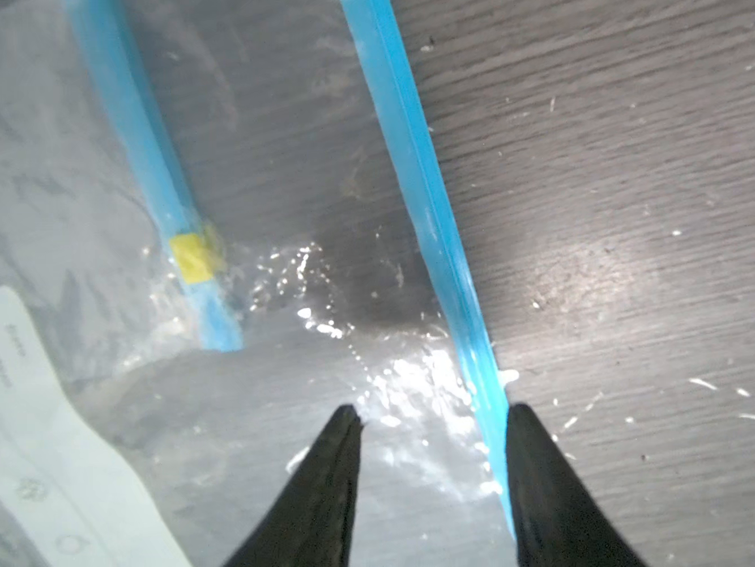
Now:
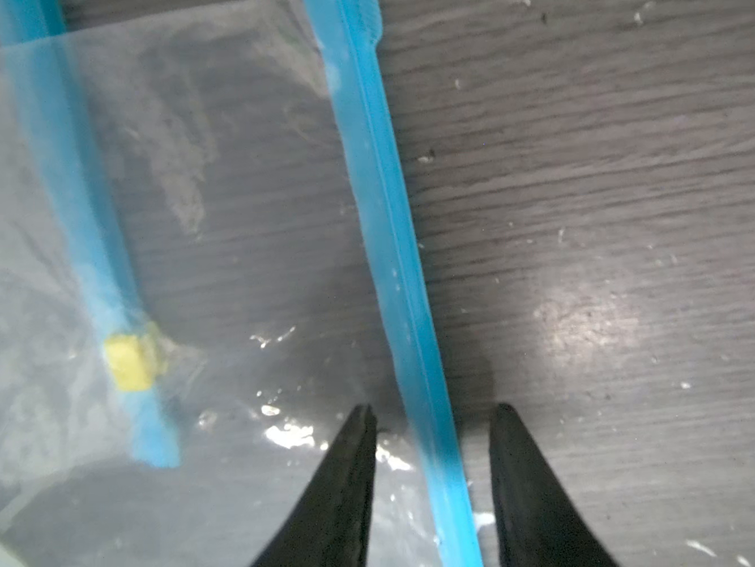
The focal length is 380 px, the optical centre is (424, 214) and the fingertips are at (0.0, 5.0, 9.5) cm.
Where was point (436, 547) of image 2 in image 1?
[468, 401]
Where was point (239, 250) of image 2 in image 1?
[274, 152]
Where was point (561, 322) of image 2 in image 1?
[560, 186]
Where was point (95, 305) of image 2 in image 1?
[158, 214]
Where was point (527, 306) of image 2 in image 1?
[528, 174]
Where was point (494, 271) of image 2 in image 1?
[496, 145]
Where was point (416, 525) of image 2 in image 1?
[449, 386]
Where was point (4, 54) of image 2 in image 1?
out of view
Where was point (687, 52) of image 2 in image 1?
out of view
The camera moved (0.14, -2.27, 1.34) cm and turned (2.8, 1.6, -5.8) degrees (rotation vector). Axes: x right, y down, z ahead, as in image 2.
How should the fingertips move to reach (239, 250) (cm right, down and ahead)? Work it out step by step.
In image 1: (274, 152)
Lens distortion: small
Corrected for the turn = (274, 152) rotated by (-2.8, -1.6, 5.8) degrees = (269, 155)
Disparity in y = 155 − 250 = -95 px
Pixels from centre = 155 − 214 = -59 px
Depth = (focal length × move down − pixels from centre × move ahead) ÷ disparity = (380 × (-2.27) − (-59) × 1.34) ÷ (-95) = (-862.6 − (-79.06)) ÷ (-95) = -783.54 ÷ (-95) = 8.2 cm
Right of the camera = (x − centre x) × depth ÷ focal length = (239 − 424) × 8.2 ÷ 380 = -4.0 cm
Down from the camera = (y − centre y) × depth ÷ focal length = (250 − 214) × 8.2 ÷ 380 = 0.8 cm
Offset = (right, down, depth) − fingertips = (-4.0, 0.8, 8.2) − (0.0, 5.0, 9.5) = (-4.0, -4.2, -1.3) cm
Would closing now pinch that exact spot? no
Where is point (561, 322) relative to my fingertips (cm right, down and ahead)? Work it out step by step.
In image 1: (560, 186)
Lens distortion: small, but non-square pixels can throw off triangulation
Depth ≈ 9.1 cm
Right of the camera ≈ 3.3 cm
Down from the camera ≈ 2.4 cm
Offset = (right, down, depth) − fingertips = (3.3, 2.4, 9.1) − (0.0, 5.0, 9.5) = (3.3, -2.6, -0.4) cm
Would closing now pinch that exact spot? no
